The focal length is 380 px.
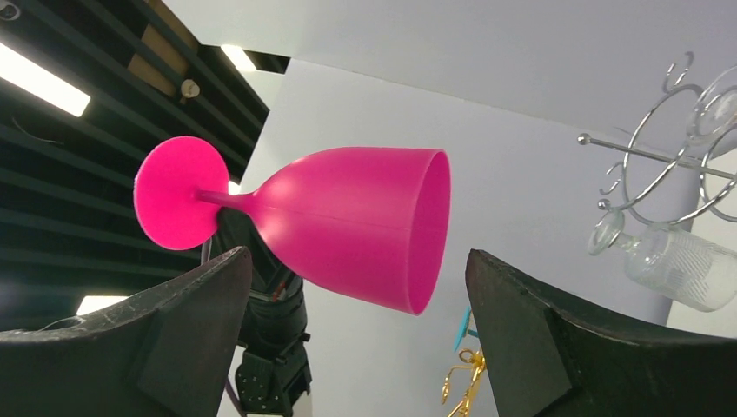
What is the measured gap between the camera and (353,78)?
0.922 metres

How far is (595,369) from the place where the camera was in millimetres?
67

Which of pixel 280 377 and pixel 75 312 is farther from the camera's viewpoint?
pixel 75 312

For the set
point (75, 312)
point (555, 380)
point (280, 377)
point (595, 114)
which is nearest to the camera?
point (555, 380)

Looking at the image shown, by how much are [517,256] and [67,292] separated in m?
2.173

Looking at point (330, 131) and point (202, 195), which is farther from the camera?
point (330, 131)

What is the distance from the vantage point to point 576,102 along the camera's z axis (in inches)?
28.31

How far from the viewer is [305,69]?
3.123 ft

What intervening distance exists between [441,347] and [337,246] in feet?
2.168

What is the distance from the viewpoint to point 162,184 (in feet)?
0.755

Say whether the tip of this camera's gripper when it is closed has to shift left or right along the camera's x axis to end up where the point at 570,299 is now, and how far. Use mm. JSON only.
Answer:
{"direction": "right", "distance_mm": 54}

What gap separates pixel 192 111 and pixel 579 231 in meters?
2.026

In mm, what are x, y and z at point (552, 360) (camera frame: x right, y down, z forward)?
(41, 33, 82)

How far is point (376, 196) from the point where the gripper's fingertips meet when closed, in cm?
3.0

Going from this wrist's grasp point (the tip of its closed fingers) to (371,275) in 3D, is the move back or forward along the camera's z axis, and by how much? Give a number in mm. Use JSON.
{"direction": "forward", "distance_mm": 19}

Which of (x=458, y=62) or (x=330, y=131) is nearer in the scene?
(x=458, y=62)

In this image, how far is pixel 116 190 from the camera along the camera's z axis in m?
1.916

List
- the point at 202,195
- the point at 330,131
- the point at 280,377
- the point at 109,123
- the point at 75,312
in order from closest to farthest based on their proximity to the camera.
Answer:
the point at 202,195, the point at 280,377, the point at 330,131, the point at 109,123, the point at 75,312

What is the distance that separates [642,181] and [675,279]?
486 mm

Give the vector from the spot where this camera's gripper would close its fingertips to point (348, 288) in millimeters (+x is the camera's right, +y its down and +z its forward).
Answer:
(-5, 21, 34)

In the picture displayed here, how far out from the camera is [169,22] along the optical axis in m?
1.777

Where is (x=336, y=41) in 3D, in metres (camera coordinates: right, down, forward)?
(-0.063, -0.364, 0.822)

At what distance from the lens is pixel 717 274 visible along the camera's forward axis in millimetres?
345

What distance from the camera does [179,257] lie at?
8.453 ft

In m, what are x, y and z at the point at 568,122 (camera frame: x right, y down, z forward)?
(0.429, -0.179, 0.791)

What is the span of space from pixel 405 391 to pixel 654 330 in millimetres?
763

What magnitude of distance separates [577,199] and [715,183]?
227mm
